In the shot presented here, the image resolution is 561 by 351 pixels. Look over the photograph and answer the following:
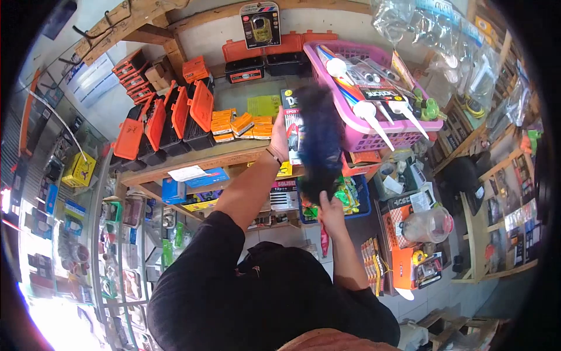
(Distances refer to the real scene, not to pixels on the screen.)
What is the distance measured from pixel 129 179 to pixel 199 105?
355 millimetres

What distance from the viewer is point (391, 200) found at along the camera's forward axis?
0.71 metres

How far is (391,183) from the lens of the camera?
70.6cm

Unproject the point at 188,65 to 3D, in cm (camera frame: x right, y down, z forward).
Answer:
(-31.8, -42.3, 51.9)

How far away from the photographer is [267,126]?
445 millimetres

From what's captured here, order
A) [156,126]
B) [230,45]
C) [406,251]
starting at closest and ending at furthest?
[156,126] < [230,45] < [406,251]

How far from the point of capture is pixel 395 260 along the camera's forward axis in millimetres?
654

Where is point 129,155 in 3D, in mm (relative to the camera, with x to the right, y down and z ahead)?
(-427, -69, 400)

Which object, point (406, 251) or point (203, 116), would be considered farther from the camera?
point (406, 251)

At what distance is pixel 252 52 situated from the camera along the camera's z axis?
551 mm

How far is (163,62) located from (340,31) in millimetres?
677

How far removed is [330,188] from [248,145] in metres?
0.24

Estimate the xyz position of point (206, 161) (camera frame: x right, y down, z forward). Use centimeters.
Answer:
(-18.6, -4.7, 47.7)

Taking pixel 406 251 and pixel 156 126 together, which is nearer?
pixel 156 126

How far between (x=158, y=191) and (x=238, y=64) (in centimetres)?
61.6

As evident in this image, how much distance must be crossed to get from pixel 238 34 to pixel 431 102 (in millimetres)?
635

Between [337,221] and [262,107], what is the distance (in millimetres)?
545

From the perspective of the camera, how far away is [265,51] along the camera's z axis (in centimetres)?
55.6

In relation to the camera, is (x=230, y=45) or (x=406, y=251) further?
(x=406, y=251)

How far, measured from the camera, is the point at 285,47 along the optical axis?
549mm

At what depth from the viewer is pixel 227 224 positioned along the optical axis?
0.990ft

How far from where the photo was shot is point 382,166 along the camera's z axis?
2.540ft

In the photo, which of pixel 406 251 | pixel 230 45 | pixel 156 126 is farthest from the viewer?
pixel 406 251
